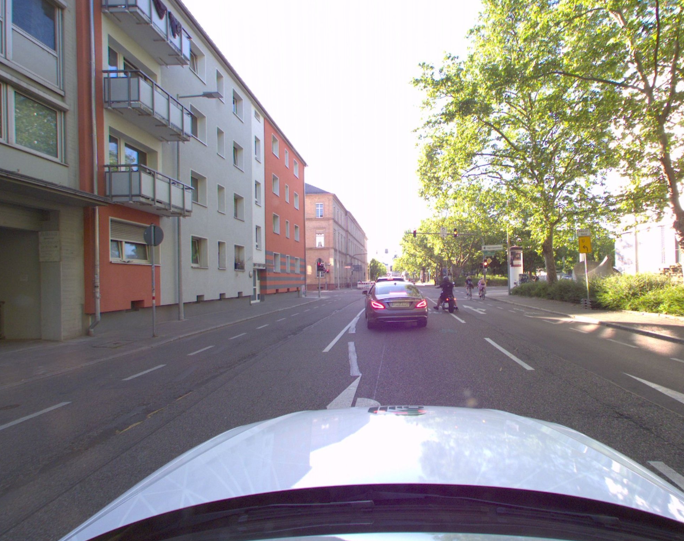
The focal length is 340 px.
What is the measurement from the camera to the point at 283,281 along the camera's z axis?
87.0 ft

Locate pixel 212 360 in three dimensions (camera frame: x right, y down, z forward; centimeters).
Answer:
(-256, 180, 737)

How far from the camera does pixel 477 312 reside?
1414 cm

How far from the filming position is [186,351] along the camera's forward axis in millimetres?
8630

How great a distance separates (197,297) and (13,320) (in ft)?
20.2

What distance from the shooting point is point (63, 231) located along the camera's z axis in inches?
399

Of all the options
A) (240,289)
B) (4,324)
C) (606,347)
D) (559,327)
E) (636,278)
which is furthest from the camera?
(240,289)

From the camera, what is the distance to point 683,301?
9.02 metres

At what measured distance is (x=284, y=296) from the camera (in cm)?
2717

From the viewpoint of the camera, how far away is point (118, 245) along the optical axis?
40.1 ft

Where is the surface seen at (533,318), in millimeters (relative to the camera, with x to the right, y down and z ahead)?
(7239, 1764, 11875)

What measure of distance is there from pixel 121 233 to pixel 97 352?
4884 mm

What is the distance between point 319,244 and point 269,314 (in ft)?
110

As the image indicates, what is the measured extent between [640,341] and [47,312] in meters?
14.9

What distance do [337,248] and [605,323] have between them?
143 ft

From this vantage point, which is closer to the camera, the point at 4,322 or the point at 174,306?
the point at 4,322

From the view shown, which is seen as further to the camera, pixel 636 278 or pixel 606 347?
pixel 636 278

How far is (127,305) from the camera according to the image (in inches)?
468

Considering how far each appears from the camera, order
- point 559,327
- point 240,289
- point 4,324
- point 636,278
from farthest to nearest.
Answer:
point 240,289, point 636,278, point 4,324, point 559,327

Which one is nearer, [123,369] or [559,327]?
[123,369]

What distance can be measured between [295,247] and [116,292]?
1857cm

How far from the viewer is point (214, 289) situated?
55.7 feet

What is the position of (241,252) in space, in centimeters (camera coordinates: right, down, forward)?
(-543, -96, 2021)
